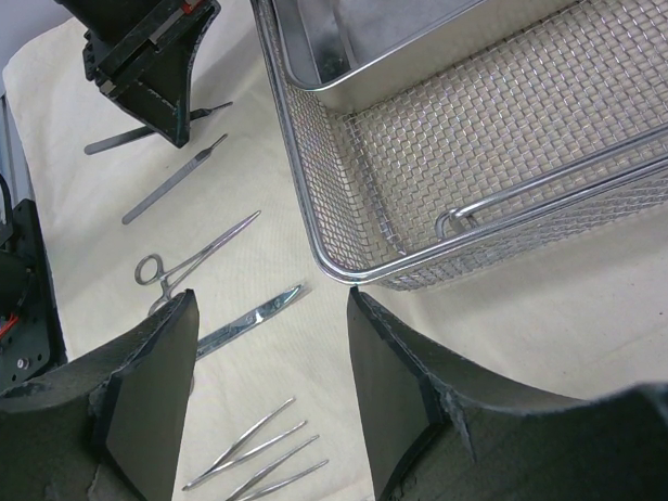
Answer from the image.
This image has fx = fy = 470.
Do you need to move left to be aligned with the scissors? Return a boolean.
True
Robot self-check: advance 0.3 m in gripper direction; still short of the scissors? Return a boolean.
False
